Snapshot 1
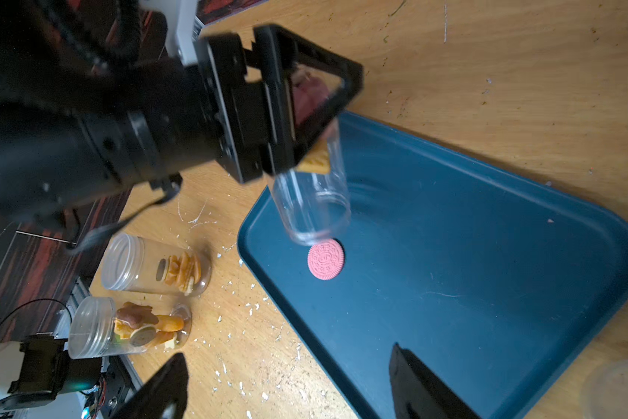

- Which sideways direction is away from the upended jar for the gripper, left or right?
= right
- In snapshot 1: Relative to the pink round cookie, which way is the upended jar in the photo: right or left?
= left
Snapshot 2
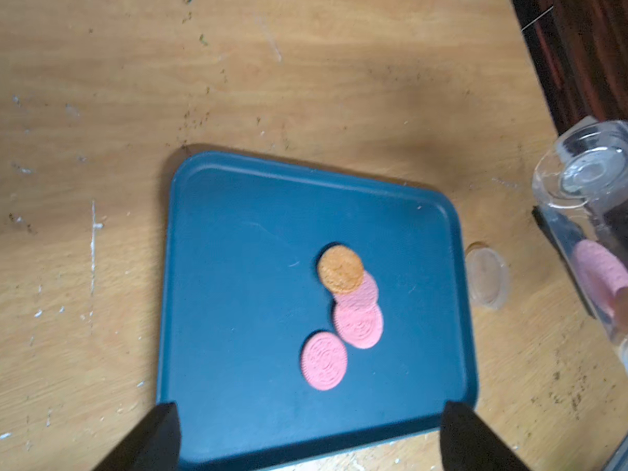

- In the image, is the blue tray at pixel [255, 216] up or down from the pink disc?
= up
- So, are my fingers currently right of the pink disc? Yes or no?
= No.
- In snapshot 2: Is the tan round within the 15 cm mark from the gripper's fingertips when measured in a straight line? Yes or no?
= No.
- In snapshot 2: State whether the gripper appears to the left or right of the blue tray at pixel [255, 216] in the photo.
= right
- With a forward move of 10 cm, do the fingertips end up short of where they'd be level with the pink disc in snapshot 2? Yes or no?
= Yes.
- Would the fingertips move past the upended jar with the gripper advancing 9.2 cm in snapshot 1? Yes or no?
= No.
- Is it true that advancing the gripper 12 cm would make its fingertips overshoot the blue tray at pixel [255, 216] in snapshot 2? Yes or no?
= No.
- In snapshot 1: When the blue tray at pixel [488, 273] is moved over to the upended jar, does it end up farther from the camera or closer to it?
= farther
